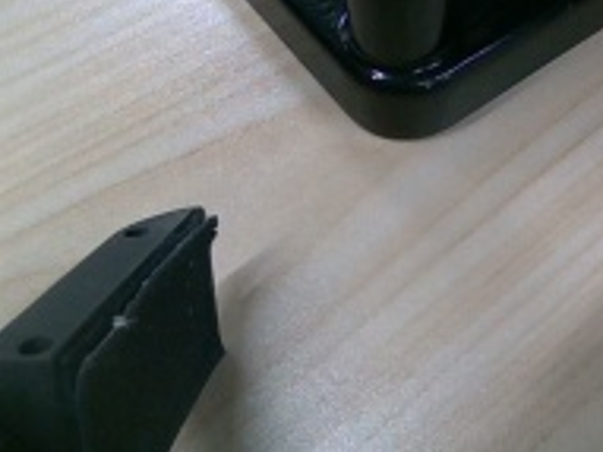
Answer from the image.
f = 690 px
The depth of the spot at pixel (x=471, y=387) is ten centimetres.
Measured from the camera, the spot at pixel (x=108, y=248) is eight centimetres away.
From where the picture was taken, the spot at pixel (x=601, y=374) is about ten centimetres away.
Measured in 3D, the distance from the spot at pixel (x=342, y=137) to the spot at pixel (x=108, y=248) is five centimetres.
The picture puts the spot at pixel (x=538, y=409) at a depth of ten centimetres.
